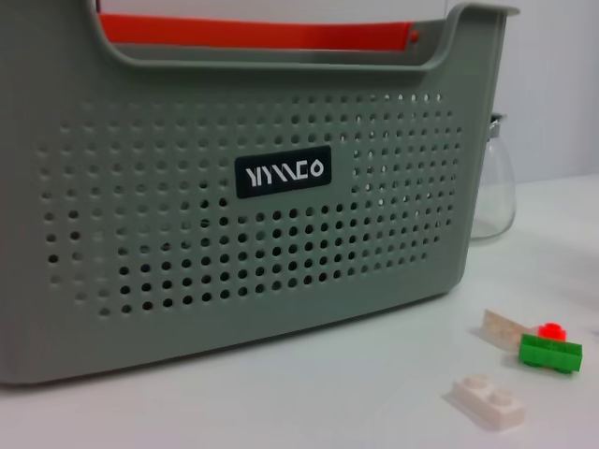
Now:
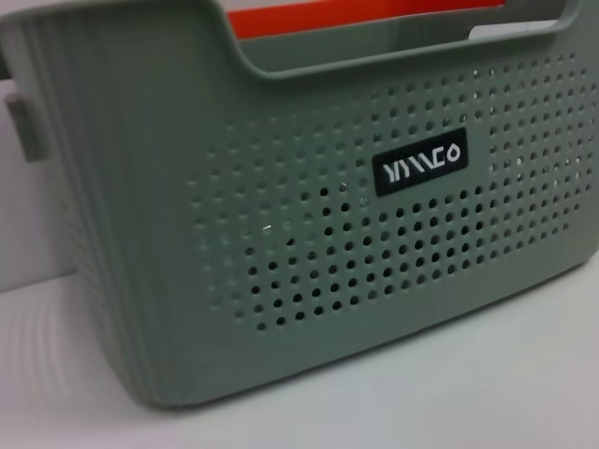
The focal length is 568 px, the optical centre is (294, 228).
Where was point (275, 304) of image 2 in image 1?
[122, 291]
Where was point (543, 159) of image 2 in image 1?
[405, 189]
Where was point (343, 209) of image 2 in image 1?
[201, 205]
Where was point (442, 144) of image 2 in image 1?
[306, 158]
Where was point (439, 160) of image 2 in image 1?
[302, 173]
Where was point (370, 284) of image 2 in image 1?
[224, 283]
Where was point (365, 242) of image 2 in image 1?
[222, 241]
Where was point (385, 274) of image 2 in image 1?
[240, 275]
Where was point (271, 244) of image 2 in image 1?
[123, 229]
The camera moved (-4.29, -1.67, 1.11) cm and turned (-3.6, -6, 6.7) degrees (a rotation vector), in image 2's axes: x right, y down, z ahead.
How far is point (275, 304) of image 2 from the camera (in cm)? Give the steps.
Same point in image 1: (122, 291)
Lens distortion: small
Corrected for the turn = (122, 291) rotated by (3.6, 6, -6.7) degrees = (192, 270)
Shift in x = 192 − 275 = -83 px
Pixels from centre = 192 − 294 = -102 px
Depth = (focal length × move right − pixels from centre × move ahead) / shift = (568 × (-4.29) − (-102) × 1.11) / (-83) = (-2436.72 − (-113.22)) / (-83) = -2323.5 / (-83) = 28.0 cm
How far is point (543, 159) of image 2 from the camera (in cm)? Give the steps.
Same point in image 1: (405, 189)
Lens distortion: small
Corrected for the turn = (405, 189) rotated by (3.6, 6, -6.7) degrees = (462, 135)
Shift in x = 462 − 543 = -81 px
Pixels from centre = 462 − 294 = 168 px
Depth = (focal length × move right − pixels from centre × move ahead) / shift = (568 × (-4.29) − 168 × 1.11) / (-81) = (-2436.72 − 186.48) / (-81) = -2623.2 / (-81) = 32.4 cm
